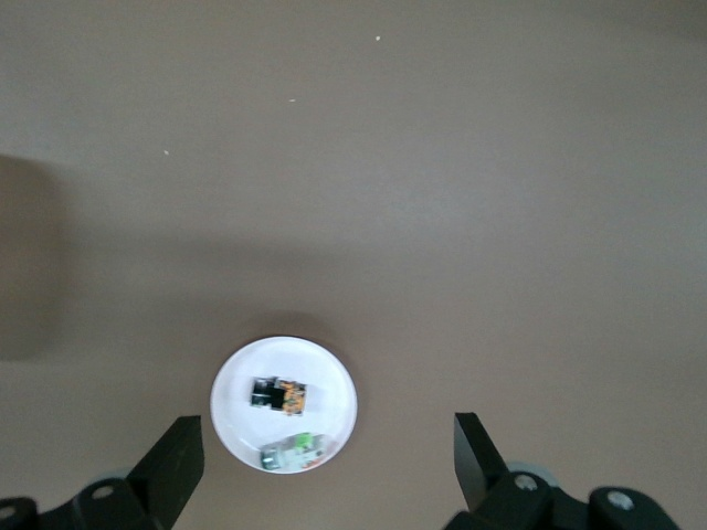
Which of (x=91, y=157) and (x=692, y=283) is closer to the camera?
(x=91, y=157)

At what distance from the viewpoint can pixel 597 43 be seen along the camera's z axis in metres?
0.52

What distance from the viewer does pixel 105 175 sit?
0.52 metres

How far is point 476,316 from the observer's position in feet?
1.83

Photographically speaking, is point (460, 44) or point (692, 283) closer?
point (460, 44)

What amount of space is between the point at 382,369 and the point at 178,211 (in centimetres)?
32.9

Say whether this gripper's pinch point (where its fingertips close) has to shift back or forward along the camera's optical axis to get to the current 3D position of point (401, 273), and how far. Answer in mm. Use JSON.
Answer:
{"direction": "forward", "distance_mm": 385}

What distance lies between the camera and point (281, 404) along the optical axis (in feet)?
1.75

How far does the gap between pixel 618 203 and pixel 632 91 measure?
14.1cm

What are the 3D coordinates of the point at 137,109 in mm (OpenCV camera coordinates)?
(-266, -191, 516)

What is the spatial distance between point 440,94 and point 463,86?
0.099 ft

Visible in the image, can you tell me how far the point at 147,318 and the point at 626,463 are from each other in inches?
26.65

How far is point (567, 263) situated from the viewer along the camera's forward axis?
55.4cm

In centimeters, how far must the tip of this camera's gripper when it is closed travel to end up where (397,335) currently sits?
40.0

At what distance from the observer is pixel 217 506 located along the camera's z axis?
577 millimetres

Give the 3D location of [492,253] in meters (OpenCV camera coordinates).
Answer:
(0.175, -0.017, 0.549)

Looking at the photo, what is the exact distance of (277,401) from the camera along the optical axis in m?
0.53

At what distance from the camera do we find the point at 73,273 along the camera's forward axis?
1.758 ft

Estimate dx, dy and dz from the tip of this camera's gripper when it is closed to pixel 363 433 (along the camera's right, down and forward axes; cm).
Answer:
(2.1, 16.4, 40.8)

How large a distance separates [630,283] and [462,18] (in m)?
0.40

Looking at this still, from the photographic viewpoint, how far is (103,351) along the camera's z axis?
0.55 metres

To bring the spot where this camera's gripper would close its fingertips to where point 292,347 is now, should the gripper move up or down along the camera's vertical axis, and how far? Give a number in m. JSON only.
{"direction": "down", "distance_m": 0.043}

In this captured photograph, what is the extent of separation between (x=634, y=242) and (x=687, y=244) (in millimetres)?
72

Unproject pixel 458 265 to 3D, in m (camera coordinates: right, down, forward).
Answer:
(0.132, -0.002, 0.550)
